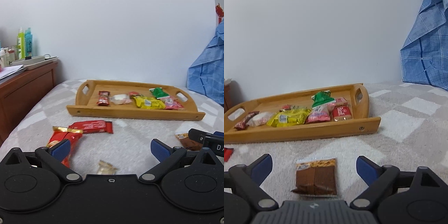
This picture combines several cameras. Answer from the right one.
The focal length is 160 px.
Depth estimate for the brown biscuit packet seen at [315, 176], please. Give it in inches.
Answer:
~7.1 inches
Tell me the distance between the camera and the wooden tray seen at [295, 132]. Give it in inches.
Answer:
~10.5 inches
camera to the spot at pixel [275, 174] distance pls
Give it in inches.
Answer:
~8.1 inches
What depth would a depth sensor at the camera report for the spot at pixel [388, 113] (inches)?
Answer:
~13.1 inches
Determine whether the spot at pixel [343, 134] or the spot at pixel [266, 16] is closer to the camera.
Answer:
the spot at pixel [343, 134]
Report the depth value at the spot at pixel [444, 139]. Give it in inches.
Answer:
~8.7 inches
